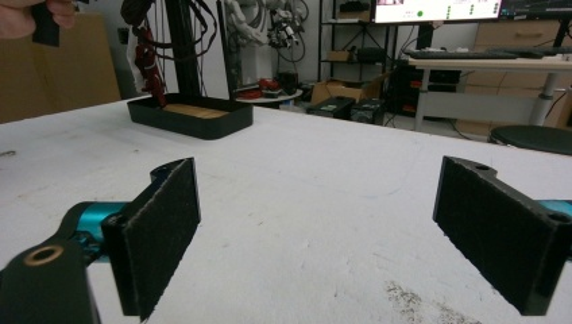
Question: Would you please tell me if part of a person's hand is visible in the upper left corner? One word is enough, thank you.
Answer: Yes

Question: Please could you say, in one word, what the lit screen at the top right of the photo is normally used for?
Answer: Displaying

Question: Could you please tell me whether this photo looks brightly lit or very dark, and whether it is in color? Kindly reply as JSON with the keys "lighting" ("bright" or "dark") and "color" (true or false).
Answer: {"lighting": "bright", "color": true}

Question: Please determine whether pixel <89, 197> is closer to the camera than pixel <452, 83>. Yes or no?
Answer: yes

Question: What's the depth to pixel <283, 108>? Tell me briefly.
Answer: 3.0 m, roughly.

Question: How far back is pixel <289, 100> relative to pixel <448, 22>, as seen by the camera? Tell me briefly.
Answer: Pixel <289, 100> is farther by 1.6 m.

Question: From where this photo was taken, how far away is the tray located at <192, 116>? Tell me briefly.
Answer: Depth: 0.4 m.

